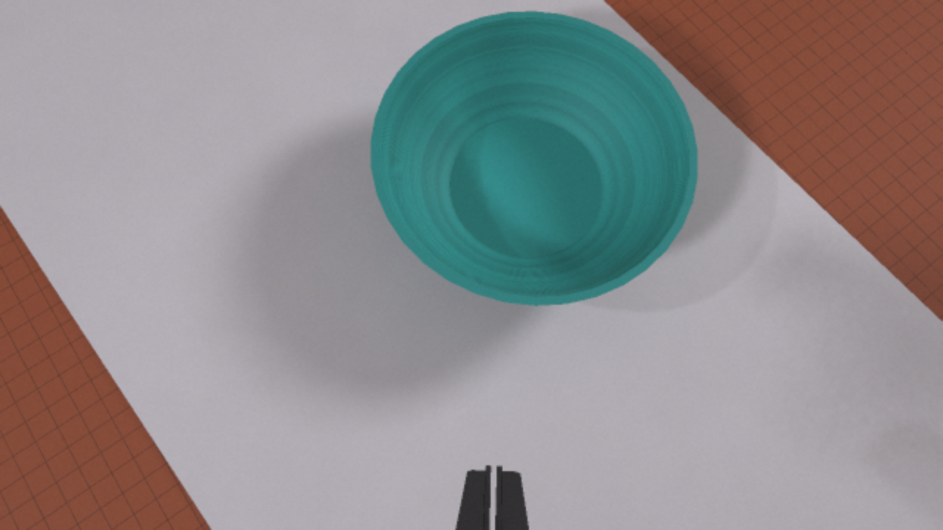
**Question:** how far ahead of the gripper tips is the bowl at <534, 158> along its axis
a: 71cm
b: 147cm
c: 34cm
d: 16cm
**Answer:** d

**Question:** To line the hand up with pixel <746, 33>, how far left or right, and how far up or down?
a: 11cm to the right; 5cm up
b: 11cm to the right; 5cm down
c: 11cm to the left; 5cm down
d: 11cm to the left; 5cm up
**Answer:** a

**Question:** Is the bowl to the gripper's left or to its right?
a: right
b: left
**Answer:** a

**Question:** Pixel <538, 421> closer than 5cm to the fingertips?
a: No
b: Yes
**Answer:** a

